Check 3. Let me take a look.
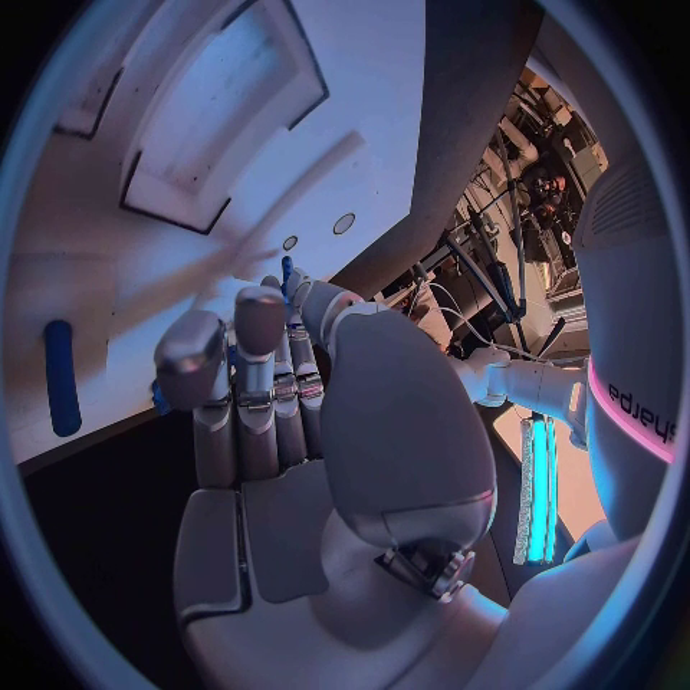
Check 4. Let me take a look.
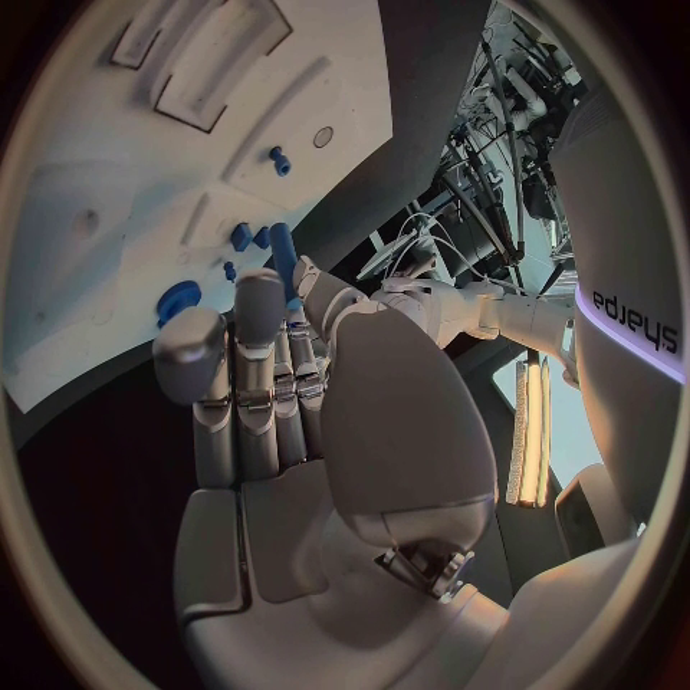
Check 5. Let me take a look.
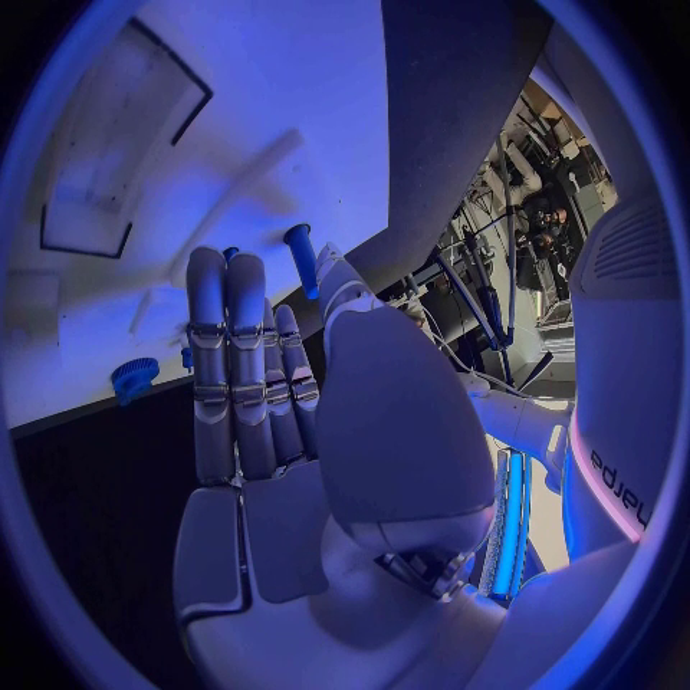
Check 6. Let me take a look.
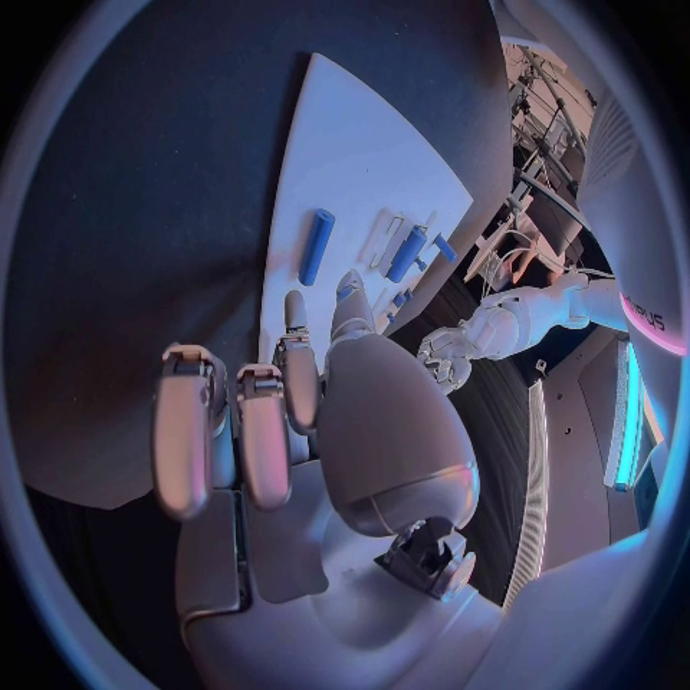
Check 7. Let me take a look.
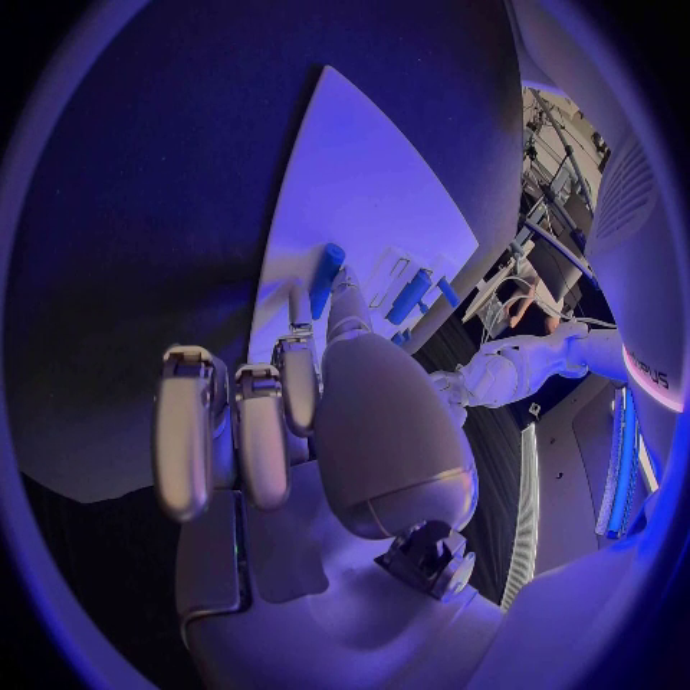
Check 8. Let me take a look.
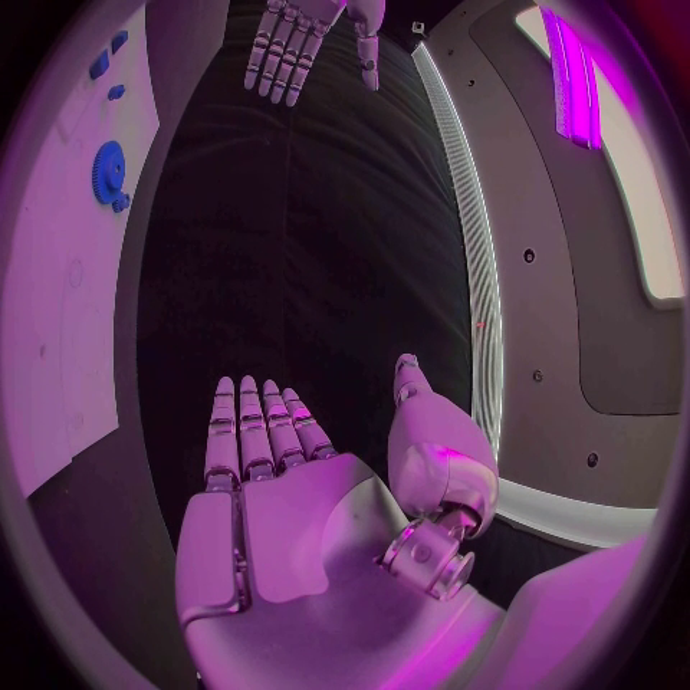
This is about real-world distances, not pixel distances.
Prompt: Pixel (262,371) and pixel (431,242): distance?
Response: About 110.3 cm apart.

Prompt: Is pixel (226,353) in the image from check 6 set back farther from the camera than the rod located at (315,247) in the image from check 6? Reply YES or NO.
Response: YES.

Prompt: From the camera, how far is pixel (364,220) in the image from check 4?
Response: About 48.0 cm from the camera.

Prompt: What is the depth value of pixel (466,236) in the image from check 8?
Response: 127.1 cm from the camera.

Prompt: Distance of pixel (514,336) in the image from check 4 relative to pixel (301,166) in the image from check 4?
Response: Approximately 49.5 cm.

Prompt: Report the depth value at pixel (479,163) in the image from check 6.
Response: Roughly 20.7 cm.

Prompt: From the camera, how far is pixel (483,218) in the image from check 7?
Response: Close to 24.2 cm.

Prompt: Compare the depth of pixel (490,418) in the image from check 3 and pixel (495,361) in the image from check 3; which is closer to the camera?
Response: Pixel (495,361) in the image from check 3 is closest.

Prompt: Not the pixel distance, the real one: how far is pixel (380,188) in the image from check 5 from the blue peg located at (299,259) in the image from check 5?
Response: About 9.1 cm, straight-line.

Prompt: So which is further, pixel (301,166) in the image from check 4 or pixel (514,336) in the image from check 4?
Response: Pixel (514,336) in the image from check 4, I'd say.

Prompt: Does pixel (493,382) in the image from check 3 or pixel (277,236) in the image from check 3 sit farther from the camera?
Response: It's pixel (493,382) in the image from check 3.

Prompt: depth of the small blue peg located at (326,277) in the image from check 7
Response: I'd estimate 13.1 cm.

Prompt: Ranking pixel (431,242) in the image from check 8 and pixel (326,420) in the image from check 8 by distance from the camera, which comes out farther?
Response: Pixel (431,242) in the image from check 8 is more distant.

